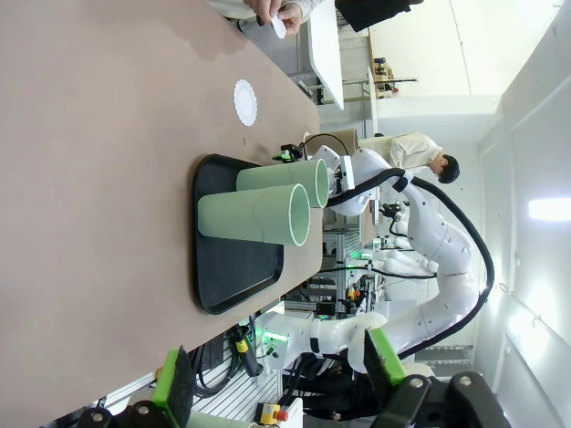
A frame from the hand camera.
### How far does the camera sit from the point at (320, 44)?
4.1 feet.

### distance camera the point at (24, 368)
0.7 feet.

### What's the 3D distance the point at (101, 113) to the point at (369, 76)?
10.9 feet.

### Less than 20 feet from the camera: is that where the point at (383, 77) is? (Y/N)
Y.

